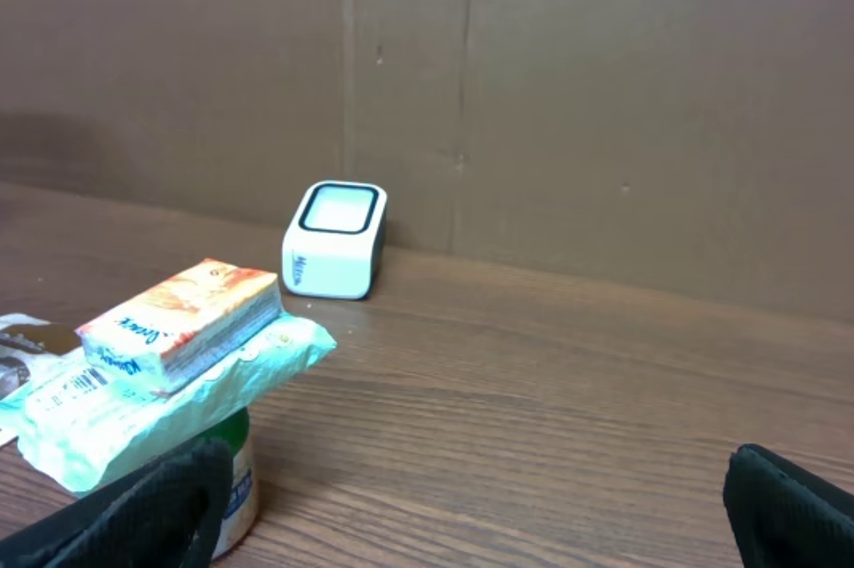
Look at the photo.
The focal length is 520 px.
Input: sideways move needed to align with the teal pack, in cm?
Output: 15.5 cm left
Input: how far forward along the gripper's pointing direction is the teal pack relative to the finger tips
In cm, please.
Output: 8.9 cm
